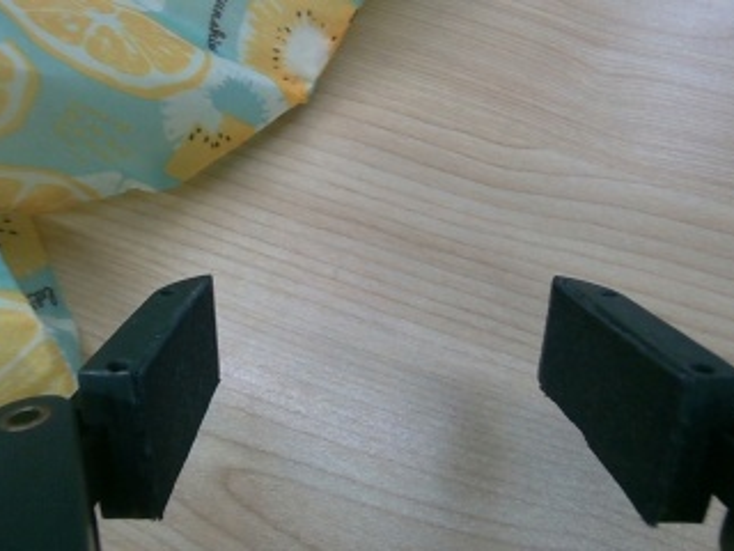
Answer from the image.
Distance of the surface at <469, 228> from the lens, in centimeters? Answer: 15.3 cm
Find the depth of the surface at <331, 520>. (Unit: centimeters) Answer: 11.2 cm
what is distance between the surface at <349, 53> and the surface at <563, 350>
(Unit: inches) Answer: 5.5 in
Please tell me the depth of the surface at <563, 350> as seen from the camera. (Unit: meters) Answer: 0.091 m
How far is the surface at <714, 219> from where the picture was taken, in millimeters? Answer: 162 mm
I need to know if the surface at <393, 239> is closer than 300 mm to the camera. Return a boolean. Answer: True
